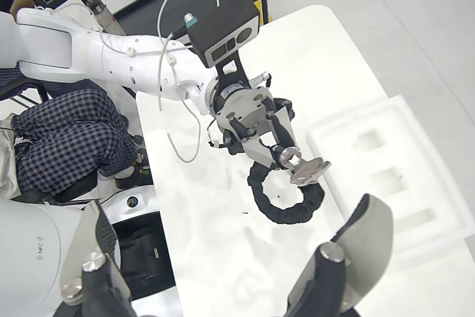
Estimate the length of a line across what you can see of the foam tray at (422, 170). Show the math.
Actual span ≈ 34.2 cm
Edges: (351, 107), (429, 257)
Span in the image = √((429 - 351)² + (257 - 107)²) = 169 px
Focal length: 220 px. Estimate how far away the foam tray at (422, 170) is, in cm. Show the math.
Depth = focal length × actual span / span in the image = 220 × 34.2 / 169 = 44.5 cm
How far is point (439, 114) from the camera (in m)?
0.985
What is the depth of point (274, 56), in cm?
57.6
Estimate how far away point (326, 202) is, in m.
0.473
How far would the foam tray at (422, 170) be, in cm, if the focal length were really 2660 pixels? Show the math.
Depth = focal length × actual span / span in the image = 2660 × 34.2 / 169 = 538.3 cm
